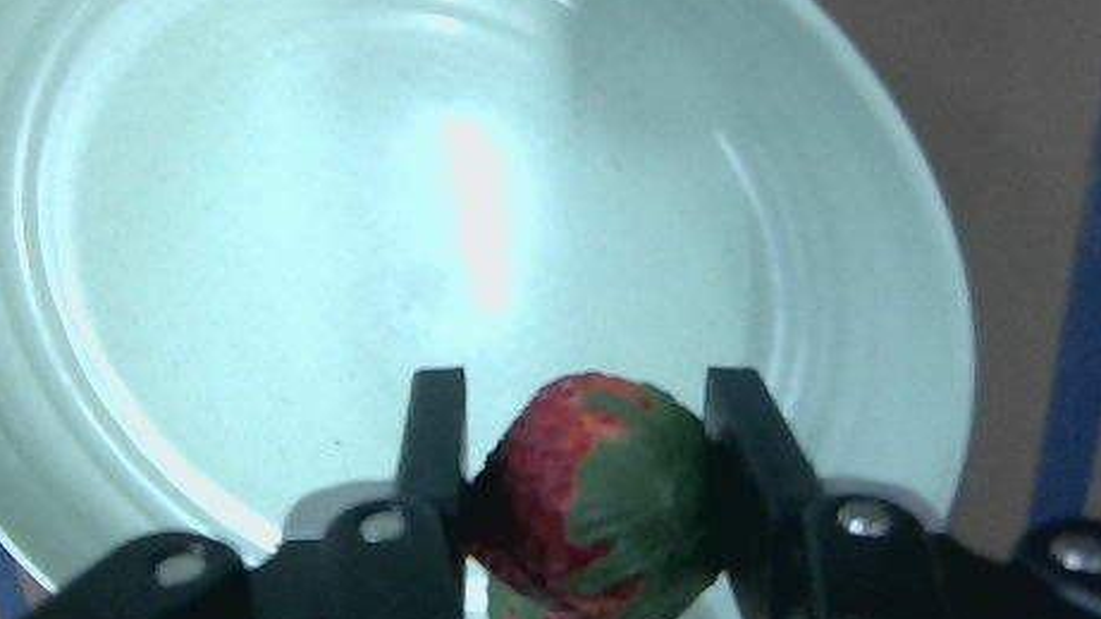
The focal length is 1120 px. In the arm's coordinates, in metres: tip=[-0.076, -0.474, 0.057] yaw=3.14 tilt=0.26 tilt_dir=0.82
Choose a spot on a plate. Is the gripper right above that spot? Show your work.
Plate: pixel (297, 94)
Where the gripper would land: (591, 438)
Gap right in the image ≈ -0.059 m
Gap up in the image ≈ 0.034 m
Image right, in the arm's axes = (cos(yaw), sin(yaw)) = (cos(3.14), sin(3.14)) = (-1.000, 0.002)
Image up, in the arm's axes = (-sin(yaw), cos(yaw)) = (-0.002, -1.000)
Move = gap right × image right + gap up × image up = -0.059 × (-1.000, 0.002) + 0.034 × (-0.002, -1.000) = (0.059, -0.034) m
Goal = tip + move = (-0.076, -0.474) + (0.059, -0.034) = (-0.017, -0.508) m
Length of the move = √(0.059² + (-0.034)²) = 0.068 m
Lined up (within 0.02 m)? 0.068 ≥ 0.02, so no
